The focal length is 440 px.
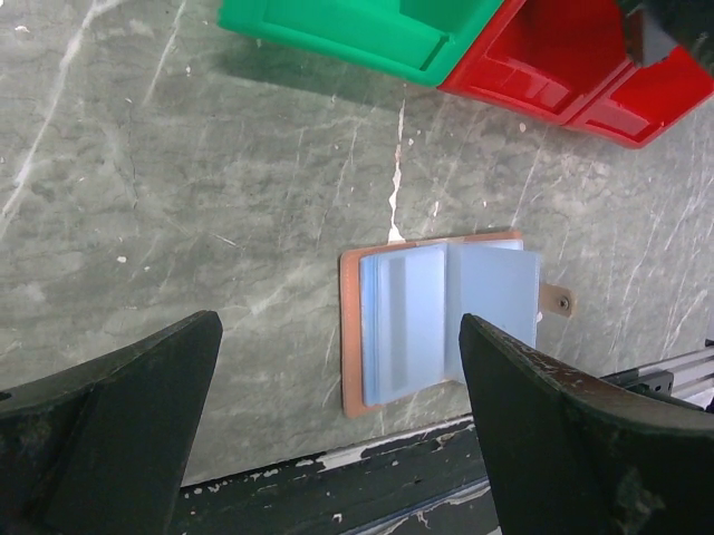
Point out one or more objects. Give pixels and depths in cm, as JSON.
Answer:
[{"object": "card holder", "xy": [435, 318], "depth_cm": 29.1}, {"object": "table", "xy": [167, 223], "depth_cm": 20.0}]

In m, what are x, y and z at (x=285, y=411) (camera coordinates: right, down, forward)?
(-0.041, 0.081, 0.250)

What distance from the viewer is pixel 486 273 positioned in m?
0.279

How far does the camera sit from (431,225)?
0.291 meters

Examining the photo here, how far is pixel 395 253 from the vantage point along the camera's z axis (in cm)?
26.7

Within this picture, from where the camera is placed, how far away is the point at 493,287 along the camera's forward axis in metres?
0.279

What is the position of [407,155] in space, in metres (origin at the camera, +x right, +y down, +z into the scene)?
(0.032, -0.071, 0.271)

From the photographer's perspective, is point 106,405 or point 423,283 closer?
point 106,405

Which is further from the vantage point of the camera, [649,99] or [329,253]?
[649,99]

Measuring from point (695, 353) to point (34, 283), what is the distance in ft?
2.482

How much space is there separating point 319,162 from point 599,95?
19.6 centimetres

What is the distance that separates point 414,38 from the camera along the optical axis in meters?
0.208

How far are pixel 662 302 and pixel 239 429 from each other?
1.699 ft

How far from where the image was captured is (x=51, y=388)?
3.08 inches

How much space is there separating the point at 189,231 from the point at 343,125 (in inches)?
4.01

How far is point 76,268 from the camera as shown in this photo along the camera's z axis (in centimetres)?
18.2

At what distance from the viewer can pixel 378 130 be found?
256mm

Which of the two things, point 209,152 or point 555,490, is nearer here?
point 555,490
